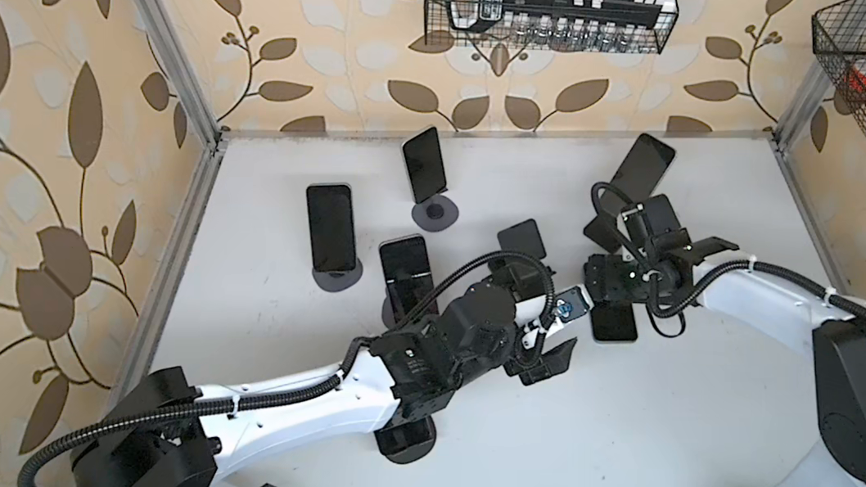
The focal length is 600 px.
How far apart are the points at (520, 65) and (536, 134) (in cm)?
18.6
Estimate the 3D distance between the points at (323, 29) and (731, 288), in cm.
79.3
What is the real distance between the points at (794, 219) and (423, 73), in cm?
73.6
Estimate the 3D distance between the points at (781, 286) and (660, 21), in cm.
44.2
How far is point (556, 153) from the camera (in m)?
1.226
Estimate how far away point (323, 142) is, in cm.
123.1
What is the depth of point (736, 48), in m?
1.110
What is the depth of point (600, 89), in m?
1.185
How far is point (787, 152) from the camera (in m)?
1.264
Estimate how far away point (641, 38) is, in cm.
88.2
